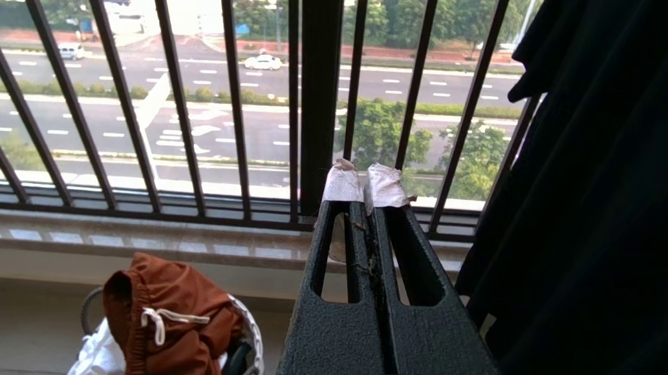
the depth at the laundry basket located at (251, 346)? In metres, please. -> 0.890
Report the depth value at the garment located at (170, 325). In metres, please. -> 0.790
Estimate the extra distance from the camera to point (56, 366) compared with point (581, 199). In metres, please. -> 0.705
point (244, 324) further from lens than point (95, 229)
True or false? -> False.
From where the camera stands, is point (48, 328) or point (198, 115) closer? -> point (198, 115)
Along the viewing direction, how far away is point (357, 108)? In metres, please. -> 0.956
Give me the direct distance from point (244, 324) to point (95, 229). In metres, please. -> 0.578
